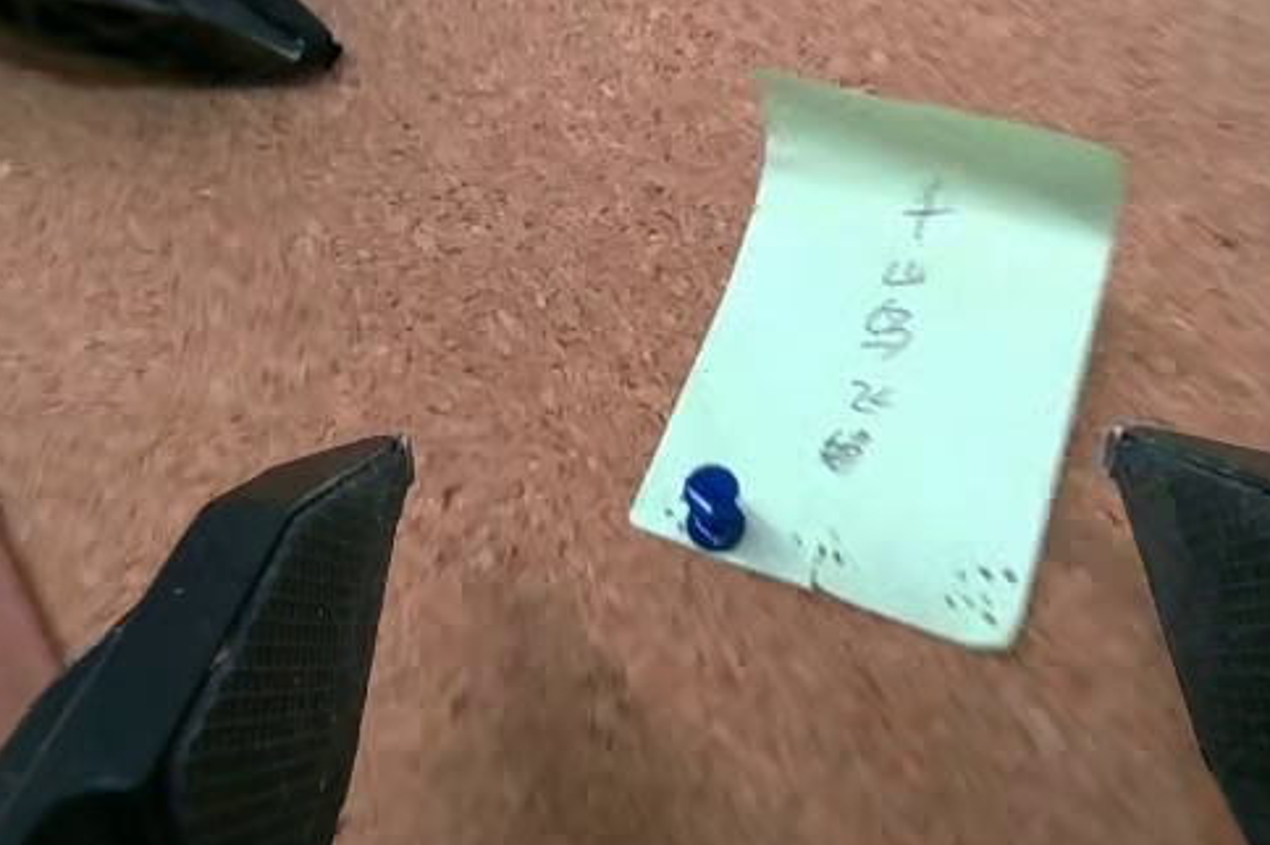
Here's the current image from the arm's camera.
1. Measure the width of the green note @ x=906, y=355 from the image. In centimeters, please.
Approximately 5.2 cm.
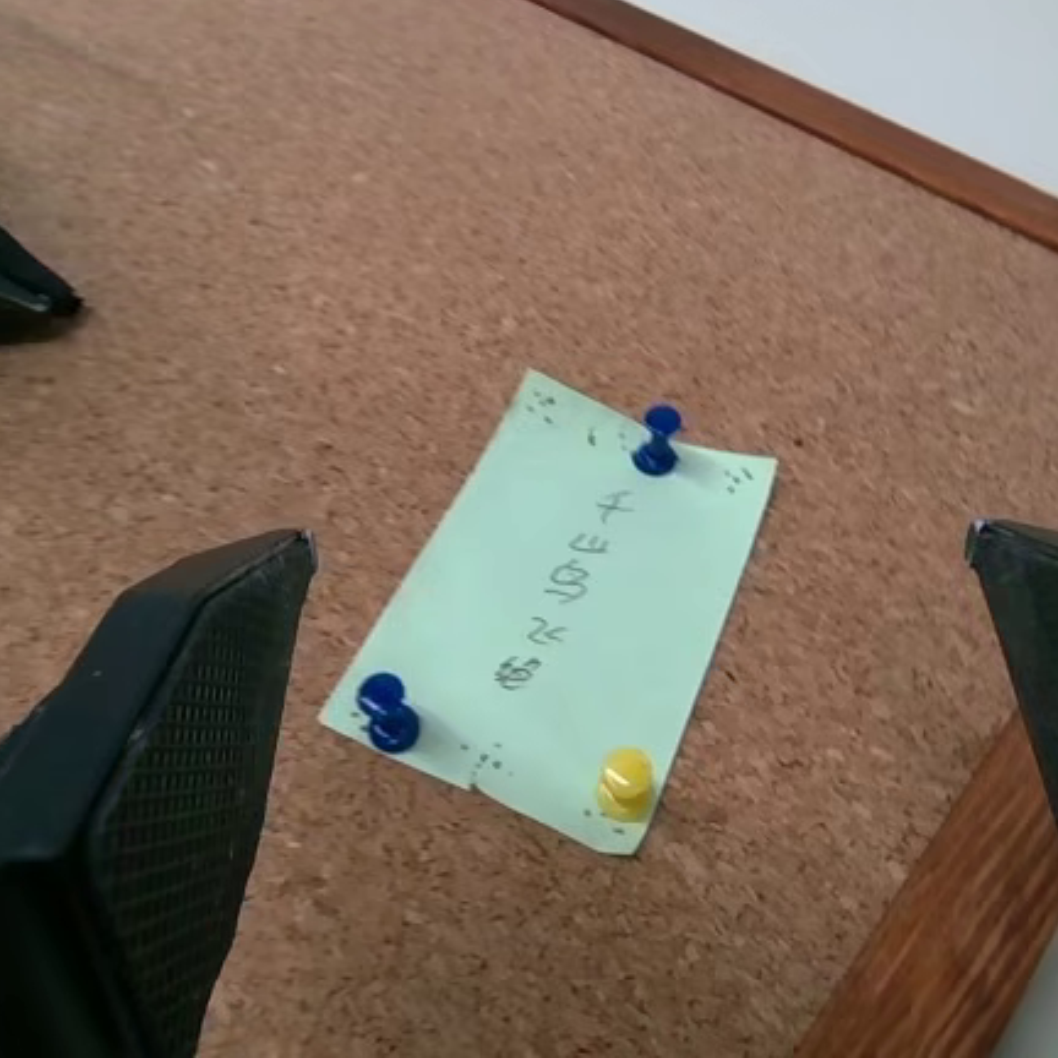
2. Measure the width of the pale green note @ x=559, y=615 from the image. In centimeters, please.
Approximately 5.1 cm.
